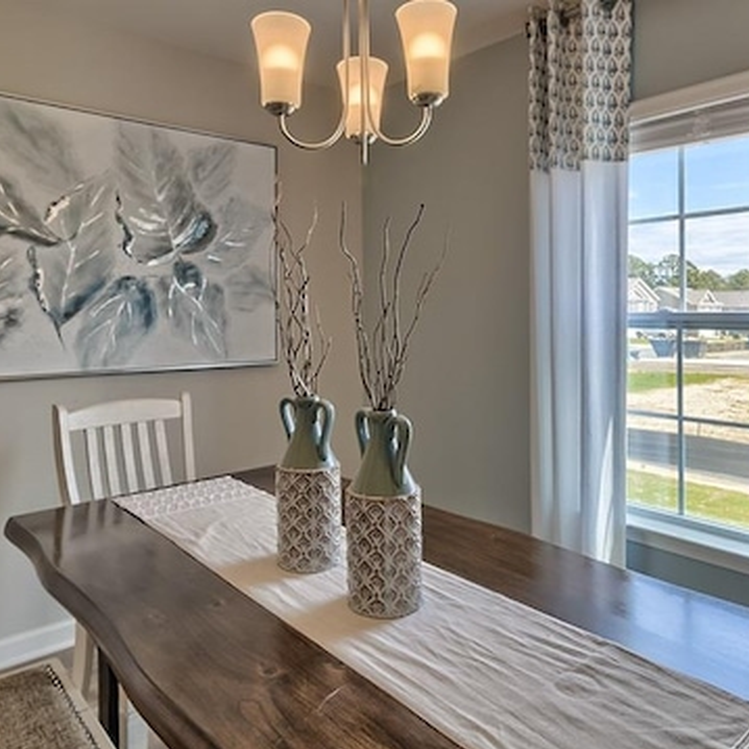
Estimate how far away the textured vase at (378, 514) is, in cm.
112.8
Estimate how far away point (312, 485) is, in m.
1.331
